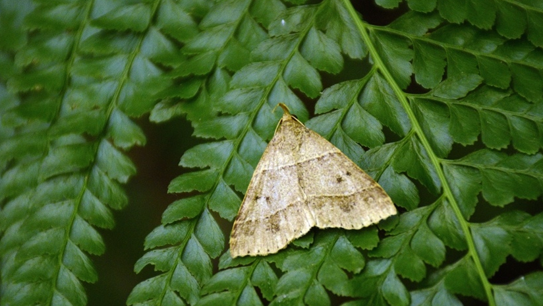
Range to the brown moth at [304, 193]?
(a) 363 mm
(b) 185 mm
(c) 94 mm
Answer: c
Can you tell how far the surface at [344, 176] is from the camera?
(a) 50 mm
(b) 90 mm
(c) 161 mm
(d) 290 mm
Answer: b
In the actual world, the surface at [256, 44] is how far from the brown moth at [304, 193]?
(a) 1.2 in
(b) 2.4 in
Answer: a
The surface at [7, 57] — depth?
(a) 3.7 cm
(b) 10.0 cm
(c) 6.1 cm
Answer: b
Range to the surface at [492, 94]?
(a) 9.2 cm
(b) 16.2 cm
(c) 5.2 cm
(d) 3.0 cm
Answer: a
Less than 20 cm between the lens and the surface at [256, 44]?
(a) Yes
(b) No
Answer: a
